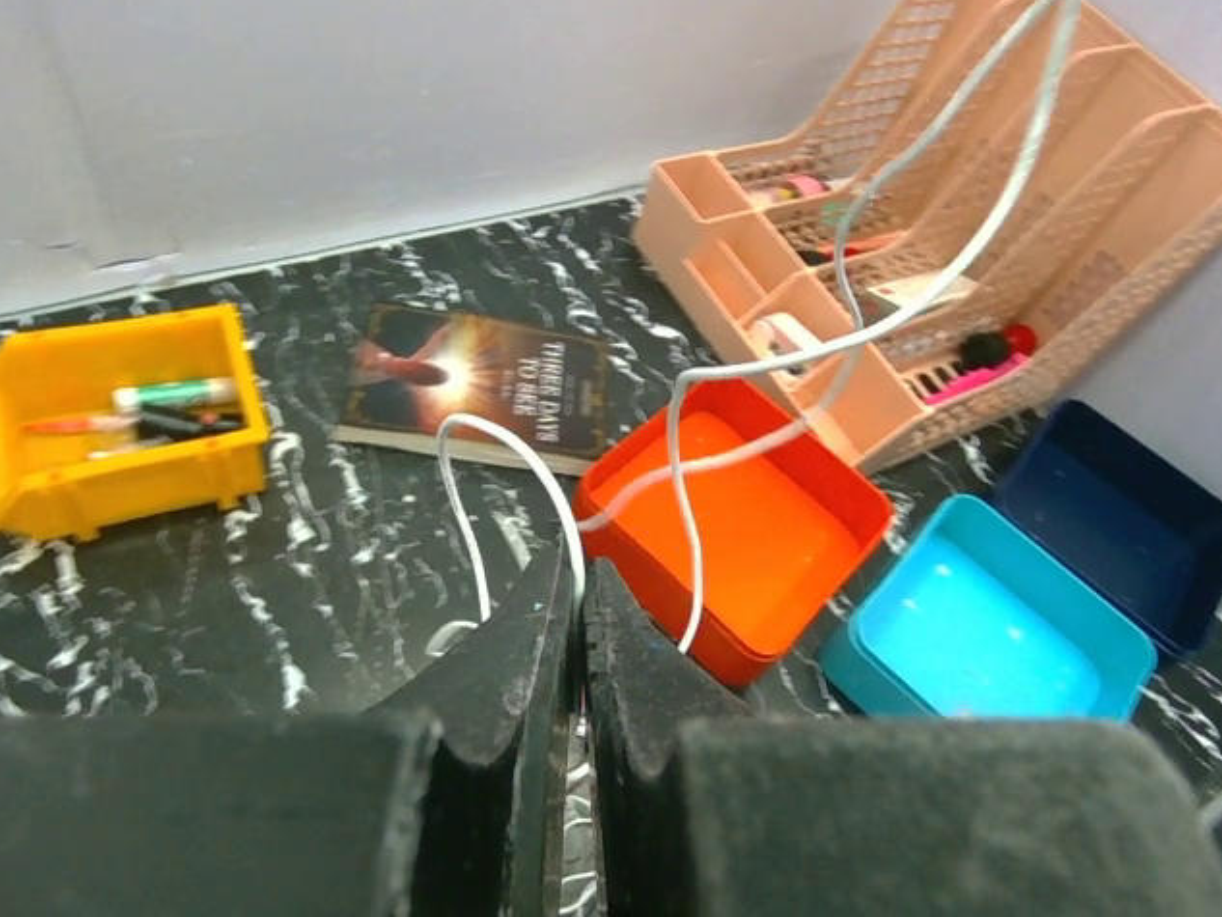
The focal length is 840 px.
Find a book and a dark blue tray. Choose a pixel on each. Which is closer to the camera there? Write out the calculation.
Book: pixel (441, 361), depth ≈ 68.1 cm
Dark blue tray: pixel (1116, 512), depth ≈ 75.9 cm
Comparison: 68.1 < 75.9
Closer: book
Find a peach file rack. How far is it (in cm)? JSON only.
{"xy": [1157, 174], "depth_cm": 68.7}
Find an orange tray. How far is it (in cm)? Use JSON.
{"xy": [792, 512], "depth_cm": 68.3}
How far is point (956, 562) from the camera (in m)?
0.690
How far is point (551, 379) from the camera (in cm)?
69.8
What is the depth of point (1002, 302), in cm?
78.1
